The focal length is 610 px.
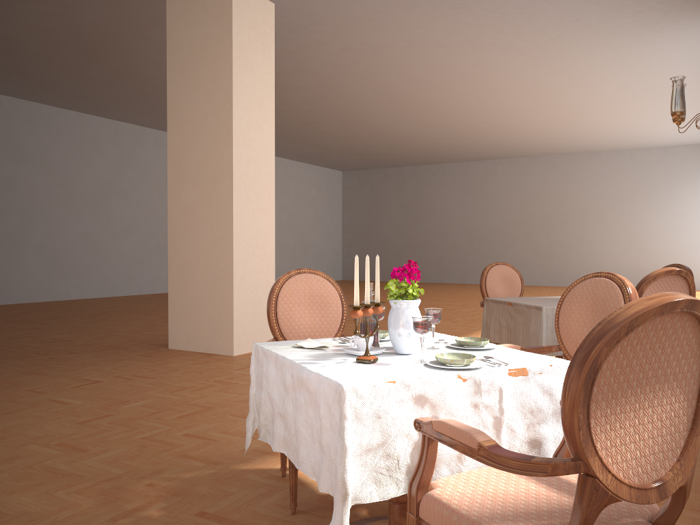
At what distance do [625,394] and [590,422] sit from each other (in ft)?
0.32

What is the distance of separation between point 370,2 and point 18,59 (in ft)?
19.0

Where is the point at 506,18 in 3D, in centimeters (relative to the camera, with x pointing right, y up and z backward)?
(199, 321, -773)

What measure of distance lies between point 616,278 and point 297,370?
135cm

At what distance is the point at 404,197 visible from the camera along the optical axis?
21.0m

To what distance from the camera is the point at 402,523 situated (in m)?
1.99

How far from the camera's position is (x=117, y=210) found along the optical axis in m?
13.8

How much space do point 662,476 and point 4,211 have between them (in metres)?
12.8

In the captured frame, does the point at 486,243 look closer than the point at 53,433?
No

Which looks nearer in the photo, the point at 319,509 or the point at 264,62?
the point at 319,509

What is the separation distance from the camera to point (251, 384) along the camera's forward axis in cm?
218

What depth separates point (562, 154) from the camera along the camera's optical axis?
18.3 meters

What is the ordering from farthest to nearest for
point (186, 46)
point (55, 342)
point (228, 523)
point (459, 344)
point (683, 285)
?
point (55, 342), point (186, 46), point (683, 285), point (228, 523), point (459, 344)

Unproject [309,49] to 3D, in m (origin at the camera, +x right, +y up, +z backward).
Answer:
(-0.60, 3.25, -8.93)

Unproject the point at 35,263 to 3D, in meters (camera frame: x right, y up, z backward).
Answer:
(-6.32, 0.13, -12.16)

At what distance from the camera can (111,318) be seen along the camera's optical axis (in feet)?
30.1

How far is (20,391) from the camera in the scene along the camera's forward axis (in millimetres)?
4379

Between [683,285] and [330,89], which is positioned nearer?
[683,285]

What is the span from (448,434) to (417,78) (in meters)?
9.83

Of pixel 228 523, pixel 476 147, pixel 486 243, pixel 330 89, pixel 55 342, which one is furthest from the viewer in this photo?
pixel 486 243

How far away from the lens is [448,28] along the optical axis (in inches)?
318

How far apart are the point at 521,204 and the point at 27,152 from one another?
13.7 metres

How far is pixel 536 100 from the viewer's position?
11.9 metres
